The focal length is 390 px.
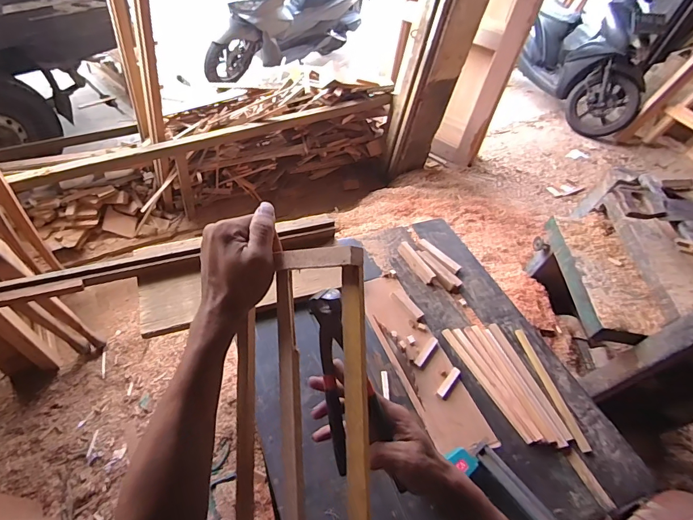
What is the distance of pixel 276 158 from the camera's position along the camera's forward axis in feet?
7.480

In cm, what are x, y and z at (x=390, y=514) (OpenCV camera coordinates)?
(7.6, 46.3, 73.0)

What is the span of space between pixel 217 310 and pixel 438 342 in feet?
2.424

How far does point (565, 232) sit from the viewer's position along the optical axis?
1.562 meters

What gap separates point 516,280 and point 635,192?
66.7 cm

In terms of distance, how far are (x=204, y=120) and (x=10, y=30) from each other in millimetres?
909

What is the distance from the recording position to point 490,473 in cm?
77.1

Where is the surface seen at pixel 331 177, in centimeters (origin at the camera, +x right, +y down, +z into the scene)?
(-11.1, -54.7, 261.3)

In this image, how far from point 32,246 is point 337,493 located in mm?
1668

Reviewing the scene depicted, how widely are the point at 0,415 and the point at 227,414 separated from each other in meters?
0.973

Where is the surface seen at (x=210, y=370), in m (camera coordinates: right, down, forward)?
(-0.124, 0.101, 0.345)

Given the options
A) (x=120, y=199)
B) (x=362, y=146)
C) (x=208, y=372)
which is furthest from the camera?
(x=362, y=146)

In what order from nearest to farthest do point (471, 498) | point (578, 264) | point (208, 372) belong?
point (208, 372) → point (471, 498) → point (578, 264)

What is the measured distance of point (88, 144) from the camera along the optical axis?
2304mm

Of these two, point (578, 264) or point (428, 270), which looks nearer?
point (428, 270)

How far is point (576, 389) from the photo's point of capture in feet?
3.130

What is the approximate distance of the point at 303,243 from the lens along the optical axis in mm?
1113

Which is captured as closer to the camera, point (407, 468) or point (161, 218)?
point (407, 468)

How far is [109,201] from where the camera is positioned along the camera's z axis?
6.272ft

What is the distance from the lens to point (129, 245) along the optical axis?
1992mm

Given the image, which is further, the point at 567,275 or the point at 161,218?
the point at 161,218

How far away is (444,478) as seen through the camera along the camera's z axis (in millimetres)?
395

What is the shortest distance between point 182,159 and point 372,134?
50.66 inches
